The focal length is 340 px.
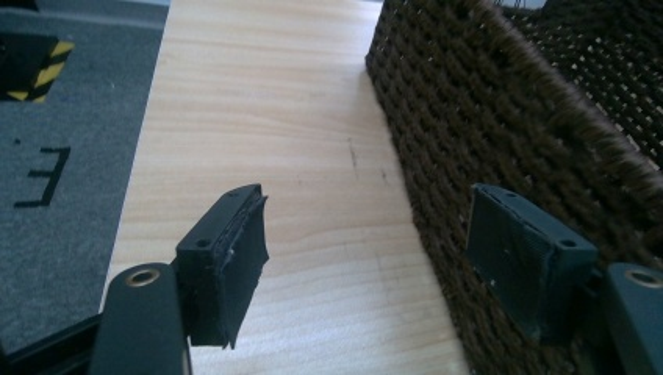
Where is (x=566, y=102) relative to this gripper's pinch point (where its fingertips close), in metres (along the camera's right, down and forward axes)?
(0.079, -0.040, 0.013)

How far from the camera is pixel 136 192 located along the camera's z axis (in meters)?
0.205

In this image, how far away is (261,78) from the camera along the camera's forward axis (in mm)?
299

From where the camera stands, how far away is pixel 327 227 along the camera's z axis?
8.48 inches

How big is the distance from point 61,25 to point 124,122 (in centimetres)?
59.8

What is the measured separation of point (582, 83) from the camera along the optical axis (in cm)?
37.7

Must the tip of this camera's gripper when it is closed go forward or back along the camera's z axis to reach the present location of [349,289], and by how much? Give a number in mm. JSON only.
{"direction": "forward", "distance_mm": 80}

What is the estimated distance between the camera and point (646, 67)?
0.324 m

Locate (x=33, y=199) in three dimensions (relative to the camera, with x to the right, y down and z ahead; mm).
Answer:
(-736, 29, 830)

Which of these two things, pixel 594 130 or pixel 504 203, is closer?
pixel 504 203

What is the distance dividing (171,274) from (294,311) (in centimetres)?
12.5

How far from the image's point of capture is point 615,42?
0.349 metres

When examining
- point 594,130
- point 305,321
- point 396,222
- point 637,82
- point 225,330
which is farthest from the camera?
point 637,82

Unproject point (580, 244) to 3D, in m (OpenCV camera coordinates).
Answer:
(0.049, 0.011, 0.067)

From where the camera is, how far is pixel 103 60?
119.0 centimetres

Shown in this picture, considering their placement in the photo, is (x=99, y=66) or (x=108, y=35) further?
(x=108, y=35)

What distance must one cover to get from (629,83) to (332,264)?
358 millimetres

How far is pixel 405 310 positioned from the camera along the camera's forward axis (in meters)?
0.192

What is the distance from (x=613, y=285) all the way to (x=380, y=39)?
0.290 meters

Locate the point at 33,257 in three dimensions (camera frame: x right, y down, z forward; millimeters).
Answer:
(-663, 154, 748)

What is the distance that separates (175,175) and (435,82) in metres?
0.177

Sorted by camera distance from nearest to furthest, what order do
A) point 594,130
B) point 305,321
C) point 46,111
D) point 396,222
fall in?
point 594,130
point 305,321
point 396,222
point 46,111

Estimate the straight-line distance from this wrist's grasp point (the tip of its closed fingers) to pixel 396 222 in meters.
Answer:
0.121

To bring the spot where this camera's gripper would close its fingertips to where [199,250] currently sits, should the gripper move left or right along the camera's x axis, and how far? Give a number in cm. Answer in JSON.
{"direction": "left", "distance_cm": 3.5}

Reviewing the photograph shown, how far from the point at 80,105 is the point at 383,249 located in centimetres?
119.5

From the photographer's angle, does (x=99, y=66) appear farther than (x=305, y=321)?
Yes

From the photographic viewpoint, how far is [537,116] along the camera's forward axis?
0.139 metres
